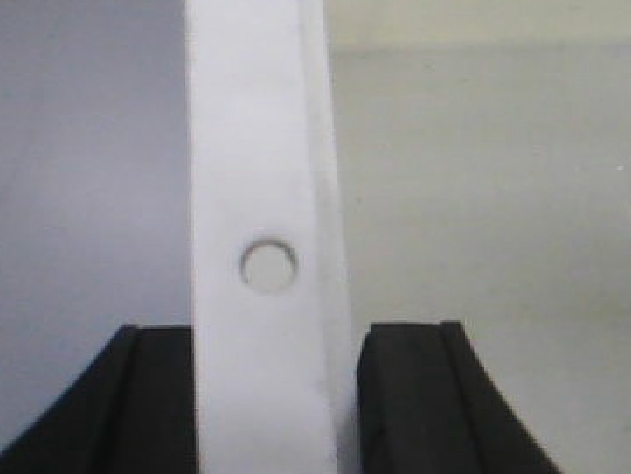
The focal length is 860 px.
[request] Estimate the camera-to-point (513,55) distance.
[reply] 346 millimetres
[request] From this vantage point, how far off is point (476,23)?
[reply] 330 millimetres
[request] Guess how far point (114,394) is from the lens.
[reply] 91 millimetres
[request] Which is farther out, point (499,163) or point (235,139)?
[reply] point (499,163)
